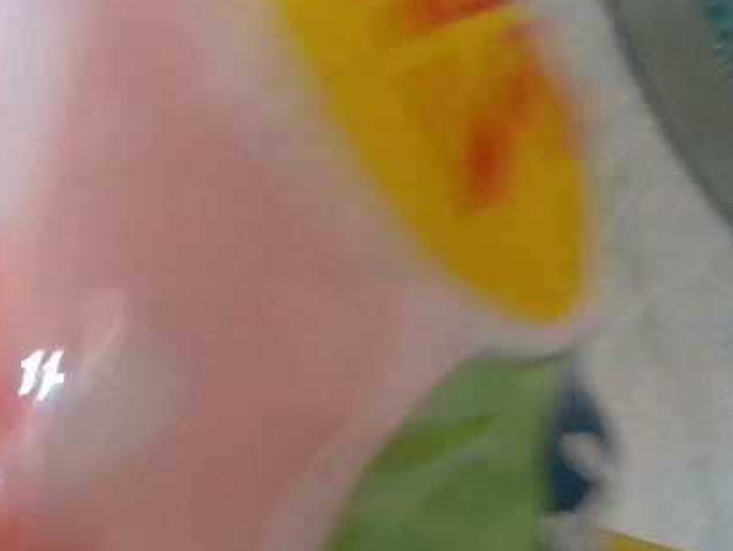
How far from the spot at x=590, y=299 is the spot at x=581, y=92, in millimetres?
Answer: 35mm
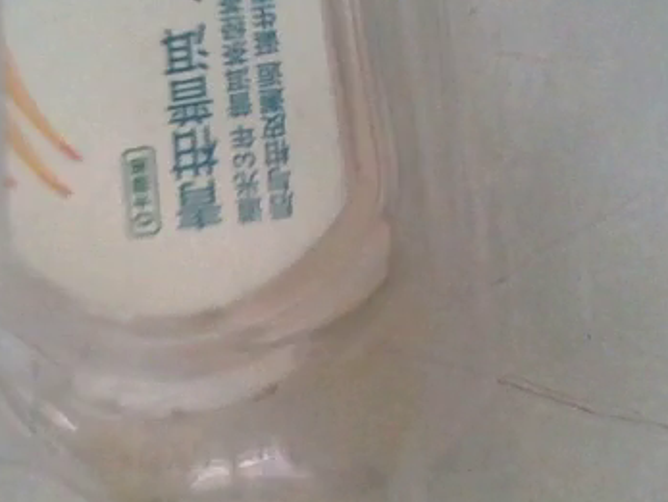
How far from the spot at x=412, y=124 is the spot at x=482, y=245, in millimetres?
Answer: 24mm
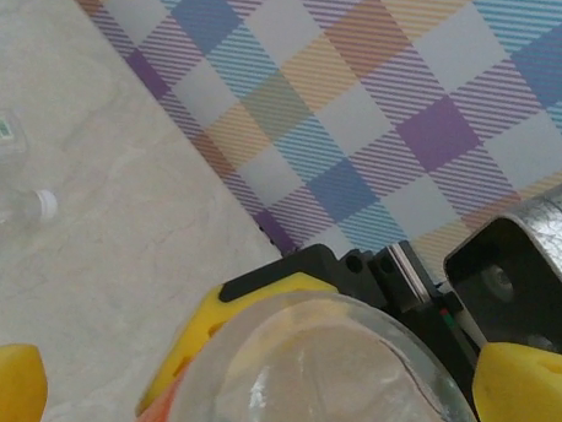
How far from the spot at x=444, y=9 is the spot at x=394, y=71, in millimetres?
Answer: 102mm
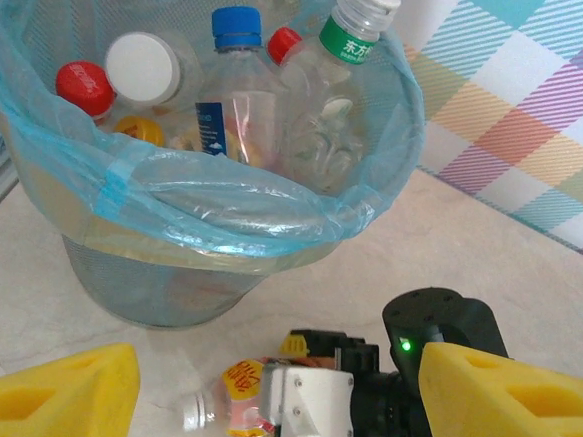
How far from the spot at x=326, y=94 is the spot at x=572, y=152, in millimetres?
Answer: 557mm
